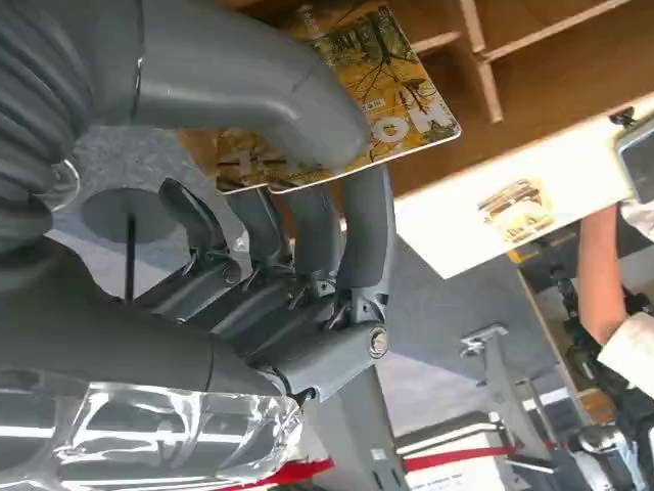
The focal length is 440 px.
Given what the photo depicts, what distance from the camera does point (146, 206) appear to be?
4.758ft

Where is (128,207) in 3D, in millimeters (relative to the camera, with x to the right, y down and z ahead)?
(-626, -121, 1435)

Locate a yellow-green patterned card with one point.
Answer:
(401,101)

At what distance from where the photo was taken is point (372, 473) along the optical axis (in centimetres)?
116.0

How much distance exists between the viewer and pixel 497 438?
5502mm

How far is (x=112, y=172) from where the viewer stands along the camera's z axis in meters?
1.314

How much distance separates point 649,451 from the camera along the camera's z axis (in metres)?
1.499

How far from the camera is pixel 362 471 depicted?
1155 mm

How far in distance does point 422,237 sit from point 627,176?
22.2cm

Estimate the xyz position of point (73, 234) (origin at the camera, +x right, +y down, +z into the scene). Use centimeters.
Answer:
(-83.4, -3.5, 150.1)

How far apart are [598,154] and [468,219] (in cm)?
13.8

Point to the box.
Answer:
[573, 60]

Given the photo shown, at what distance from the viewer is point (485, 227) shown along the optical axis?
47.9cm

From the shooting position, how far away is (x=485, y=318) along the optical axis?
10.615ft
